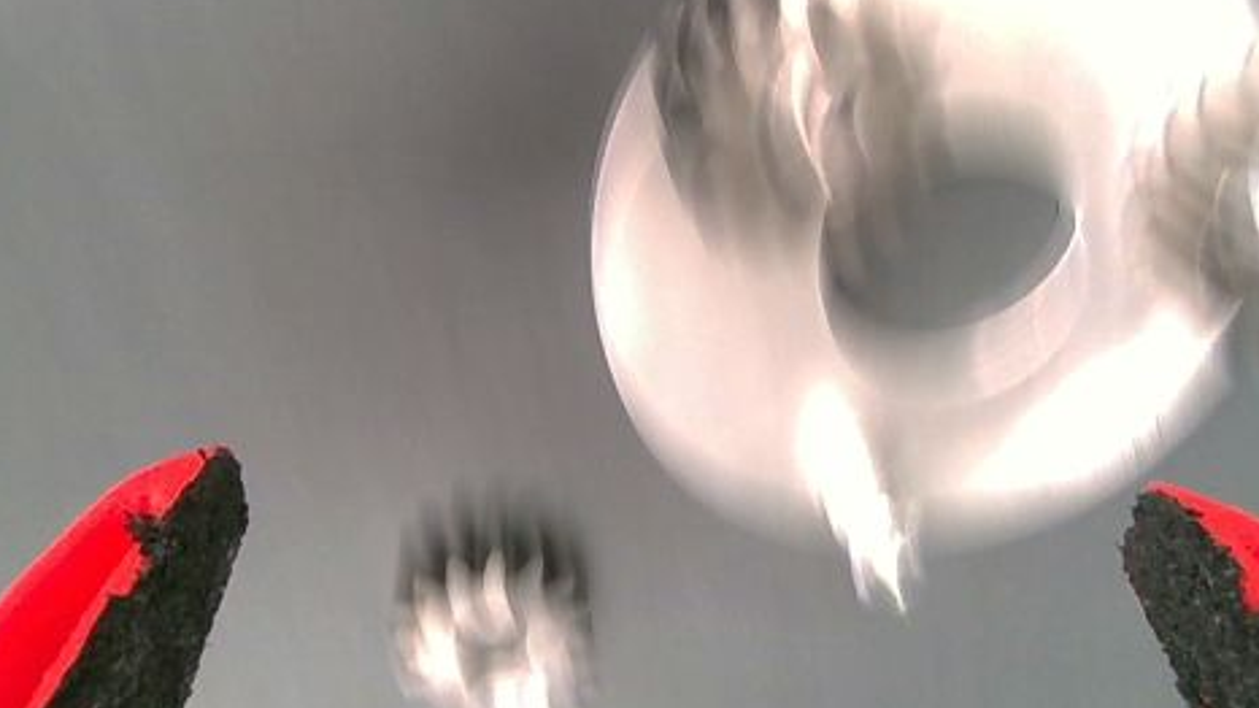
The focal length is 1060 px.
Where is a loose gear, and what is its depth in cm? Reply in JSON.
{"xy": [490, 617], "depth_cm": 24.0}
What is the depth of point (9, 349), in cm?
19.8
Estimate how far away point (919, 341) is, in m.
0.206
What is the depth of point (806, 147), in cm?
18.6
